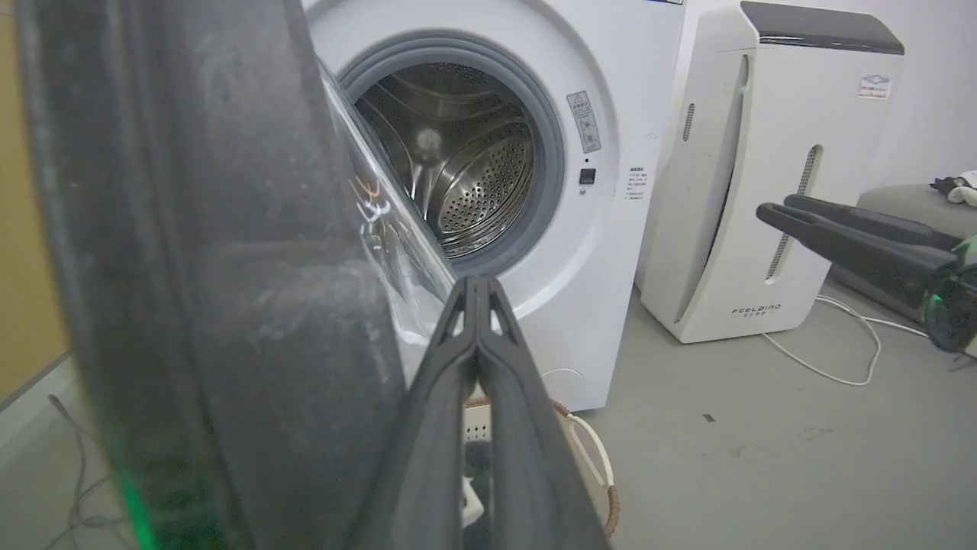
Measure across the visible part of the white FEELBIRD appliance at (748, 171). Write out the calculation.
True size ≈ 41.5 cm
Endpoints: (671, 152), (857, 199)
Size in the image = √((857 − 671)² + (199 − 152)²) = 192 px
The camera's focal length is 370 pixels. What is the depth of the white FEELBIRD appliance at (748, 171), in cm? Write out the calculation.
Depth = focal length × true size ÷ size in the image = 370 × 41.5 ÷ 192 = 80.0 cm
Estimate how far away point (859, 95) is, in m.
0.699
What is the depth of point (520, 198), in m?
0.571
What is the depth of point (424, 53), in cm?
42.9
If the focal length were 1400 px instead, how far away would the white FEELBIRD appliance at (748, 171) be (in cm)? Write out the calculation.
Depth = focal length × true size ÷ size in the image = 1400 × 41.5 ÷ 192 = 302.6 cm
